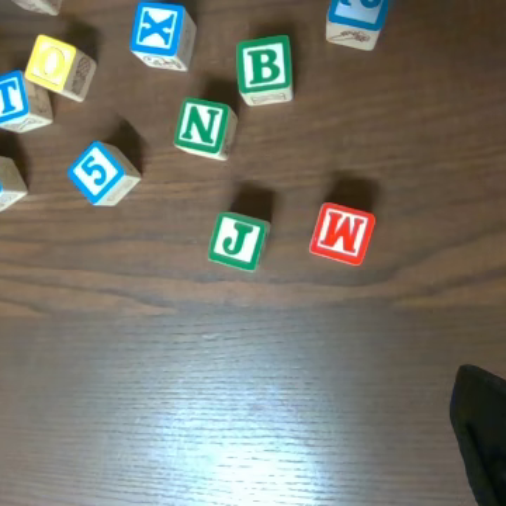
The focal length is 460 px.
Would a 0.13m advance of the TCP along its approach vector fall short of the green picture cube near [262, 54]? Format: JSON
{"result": true}
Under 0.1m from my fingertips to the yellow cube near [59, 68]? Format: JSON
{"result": false}
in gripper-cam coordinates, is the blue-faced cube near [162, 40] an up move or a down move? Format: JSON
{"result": "up"}
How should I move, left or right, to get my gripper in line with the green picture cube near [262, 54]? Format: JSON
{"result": "right"}
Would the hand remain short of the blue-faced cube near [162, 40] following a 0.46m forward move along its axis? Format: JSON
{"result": false}
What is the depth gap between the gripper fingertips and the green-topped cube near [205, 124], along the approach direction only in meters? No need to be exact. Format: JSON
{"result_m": 0.20}
